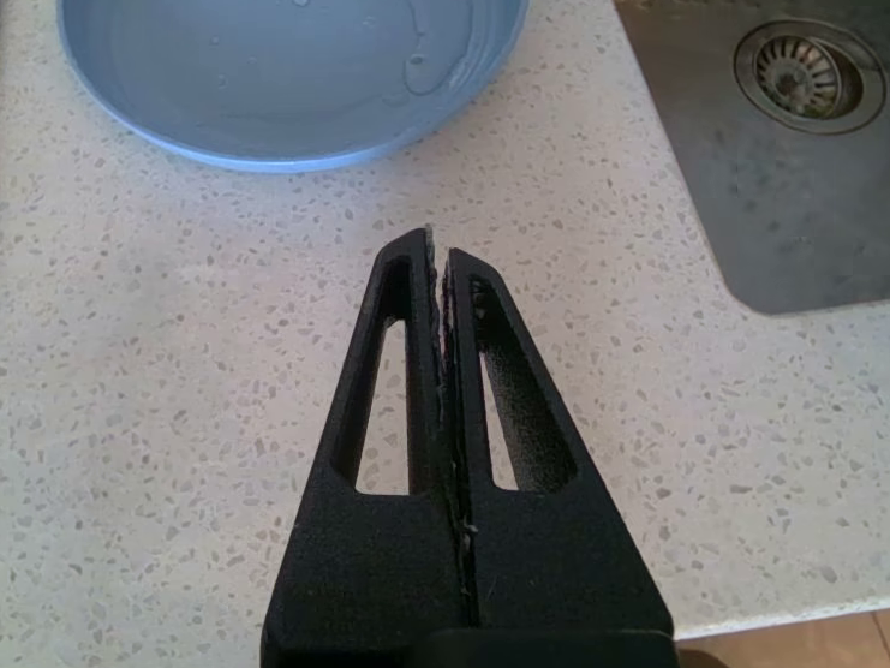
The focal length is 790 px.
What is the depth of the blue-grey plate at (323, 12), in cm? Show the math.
Real span ≈ 20.2 cm
Endpoints: (58, 12), (525, 12)
Apparent span = 525 - 58 = 467 px
Depth = focal length × real span / apparent span = 790 × 20.2 / 467 = 34.2 cm
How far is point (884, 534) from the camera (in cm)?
25.7
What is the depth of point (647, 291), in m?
0.299
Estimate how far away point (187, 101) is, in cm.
34.1
